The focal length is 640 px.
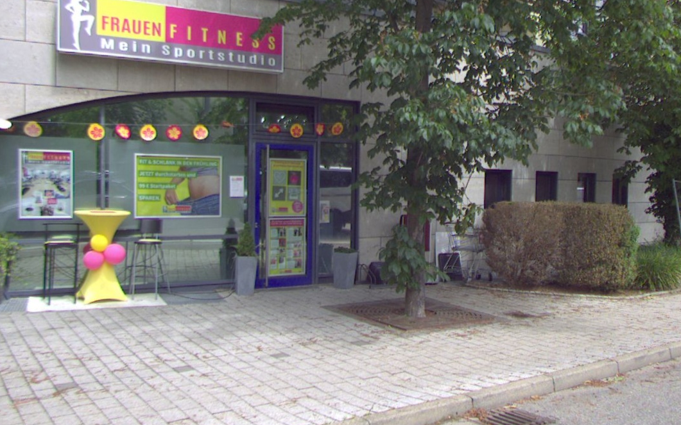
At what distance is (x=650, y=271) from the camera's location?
35.0 ft

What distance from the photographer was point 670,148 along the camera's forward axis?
38.9 ft

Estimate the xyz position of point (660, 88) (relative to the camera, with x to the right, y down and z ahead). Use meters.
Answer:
(5.71, -1.96, 9.78)

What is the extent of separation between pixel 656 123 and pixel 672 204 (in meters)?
1.78

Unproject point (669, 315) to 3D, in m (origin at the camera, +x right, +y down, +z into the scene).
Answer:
(4.92, 1.36, 8.26)

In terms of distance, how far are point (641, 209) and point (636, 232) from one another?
1.91 ft

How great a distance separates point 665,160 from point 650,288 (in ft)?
8.09

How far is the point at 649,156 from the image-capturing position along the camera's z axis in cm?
1163

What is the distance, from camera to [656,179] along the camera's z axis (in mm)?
12329

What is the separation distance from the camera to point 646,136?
40.8ft

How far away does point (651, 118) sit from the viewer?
11.7m

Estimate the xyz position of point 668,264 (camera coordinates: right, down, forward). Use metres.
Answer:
(6.32, 0.88, 10.61)

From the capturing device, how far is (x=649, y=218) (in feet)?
50.8

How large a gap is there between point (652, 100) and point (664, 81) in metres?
2.18

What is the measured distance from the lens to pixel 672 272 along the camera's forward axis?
417 inches

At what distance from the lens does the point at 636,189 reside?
15.0 metres
